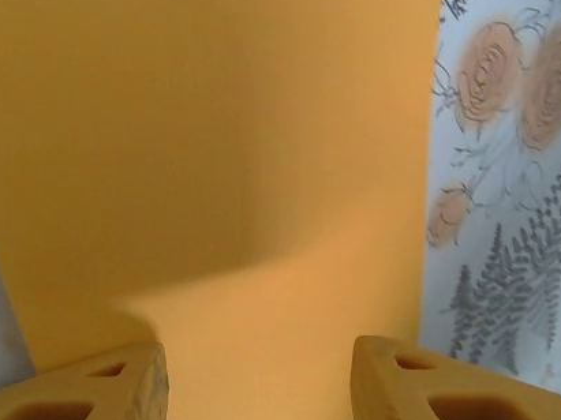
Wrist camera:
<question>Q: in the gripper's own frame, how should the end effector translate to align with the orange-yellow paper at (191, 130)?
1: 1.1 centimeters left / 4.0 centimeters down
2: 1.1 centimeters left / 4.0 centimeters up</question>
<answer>2</answer>
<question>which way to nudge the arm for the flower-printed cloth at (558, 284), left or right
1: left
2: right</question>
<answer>2</answer>
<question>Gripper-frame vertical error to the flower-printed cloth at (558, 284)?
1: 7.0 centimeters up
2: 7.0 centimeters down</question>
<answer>2</answer>
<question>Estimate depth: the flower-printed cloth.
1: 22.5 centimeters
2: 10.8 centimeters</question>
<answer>1</answer>
